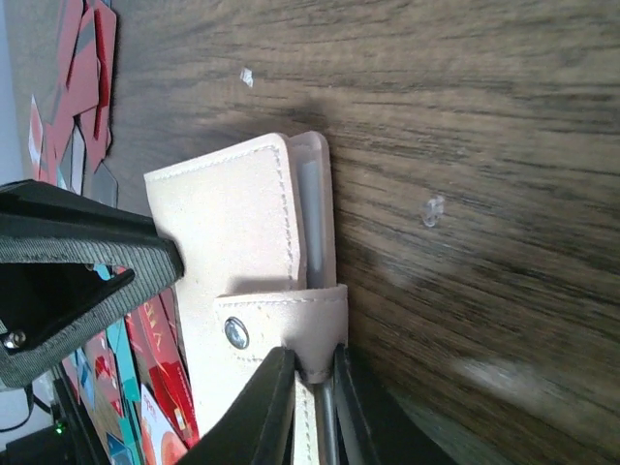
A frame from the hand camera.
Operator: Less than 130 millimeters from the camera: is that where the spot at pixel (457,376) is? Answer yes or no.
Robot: Yes
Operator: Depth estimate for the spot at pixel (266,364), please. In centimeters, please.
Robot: 8.0 centimeters.
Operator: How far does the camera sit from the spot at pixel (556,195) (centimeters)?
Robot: Looks like 6.1 centimeters.
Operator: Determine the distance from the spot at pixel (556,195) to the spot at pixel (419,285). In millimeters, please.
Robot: It's about 32 millimeters.
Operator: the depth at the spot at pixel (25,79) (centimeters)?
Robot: Roughly 43.2 centimeters.
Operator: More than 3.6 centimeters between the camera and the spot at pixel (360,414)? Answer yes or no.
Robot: Yes
